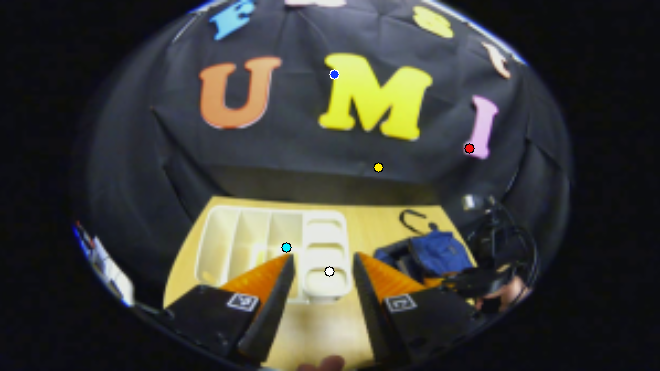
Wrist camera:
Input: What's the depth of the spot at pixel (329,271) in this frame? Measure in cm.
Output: About 29.6 centimeters.
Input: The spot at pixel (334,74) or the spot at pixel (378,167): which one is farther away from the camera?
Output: The spot at pixel (378,167) sits farther back.
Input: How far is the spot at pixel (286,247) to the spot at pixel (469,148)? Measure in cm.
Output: Around 77.3 centimeters, point to point.
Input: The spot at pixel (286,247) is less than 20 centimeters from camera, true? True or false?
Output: False
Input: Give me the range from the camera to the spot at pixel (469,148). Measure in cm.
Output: I'd say 49.0 centimeters.
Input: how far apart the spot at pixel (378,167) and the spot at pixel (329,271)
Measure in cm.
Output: 42.1 centimeters or so.
